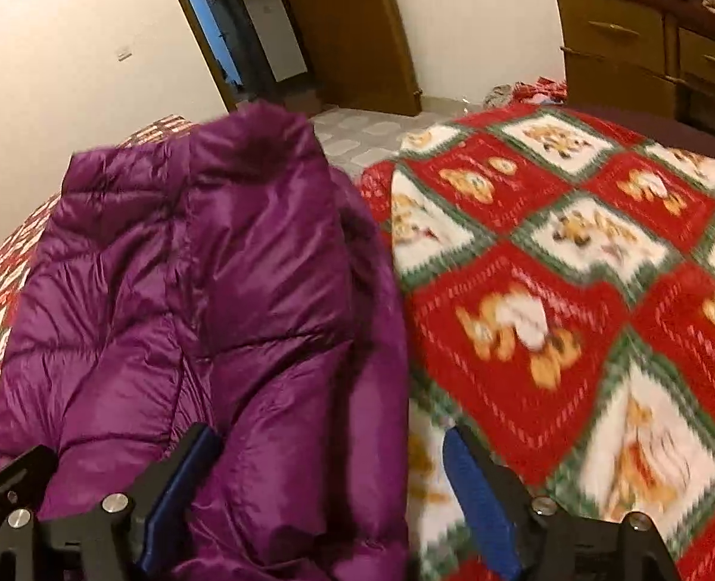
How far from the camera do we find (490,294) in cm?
16.6

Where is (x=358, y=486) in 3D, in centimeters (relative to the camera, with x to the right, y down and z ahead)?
(0.1, 5.3, 8.9)

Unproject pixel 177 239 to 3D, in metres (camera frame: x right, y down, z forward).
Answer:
(-0.080, -0.025, 0.150)

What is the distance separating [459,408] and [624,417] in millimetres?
63

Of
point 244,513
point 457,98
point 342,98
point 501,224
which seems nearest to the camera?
point 244,513

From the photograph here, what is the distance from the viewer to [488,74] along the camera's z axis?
1468 mm

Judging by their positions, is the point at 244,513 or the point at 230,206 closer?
the point at 244,513

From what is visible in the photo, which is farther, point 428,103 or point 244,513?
point 428,103

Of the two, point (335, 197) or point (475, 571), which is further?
point (335, 197)

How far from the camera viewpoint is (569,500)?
0.288 ft

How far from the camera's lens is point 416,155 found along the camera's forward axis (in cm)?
27.4

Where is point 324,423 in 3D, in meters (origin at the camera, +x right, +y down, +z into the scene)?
(-0.009, 0.036, 0.094)

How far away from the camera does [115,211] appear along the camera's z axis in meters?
0.170

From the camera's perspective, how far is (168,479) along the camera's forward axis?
0.226 feet

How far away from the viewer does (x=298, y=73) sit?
3.011 meters

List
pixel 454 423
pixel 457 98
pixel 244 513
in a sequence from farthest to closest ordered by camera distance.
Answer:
pixel 457 98 → pixel 454 423 → pixel 244 513

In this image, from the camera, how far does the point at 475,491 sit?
0.079m

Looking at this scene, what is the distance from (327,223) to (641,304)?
145mm

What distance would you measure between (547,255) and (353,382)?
0.135m

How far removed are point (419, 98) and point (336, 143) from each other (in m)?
0.576

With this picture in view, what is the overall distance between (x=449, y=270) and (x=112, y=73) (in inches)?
81.08

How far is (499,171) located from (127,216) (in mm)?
243

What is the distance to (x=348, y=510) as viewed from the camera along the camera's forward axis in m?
0.085
